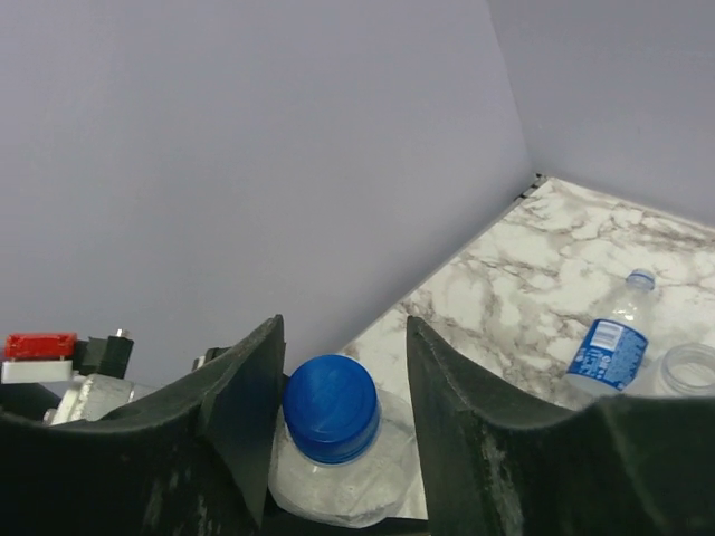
Work out how far point column 408, row 184 is from the camera's viewpoint.

28.0 in

Kindly provide the distance between point column 401, row 174 and point column 368, row 35.

8.2 in

How far is point column 597, row 106 from where the picture was taken?

24.2 in

closer to camera: point column 368, row 35 or point column 499, row 154?

Point column 368, row 35

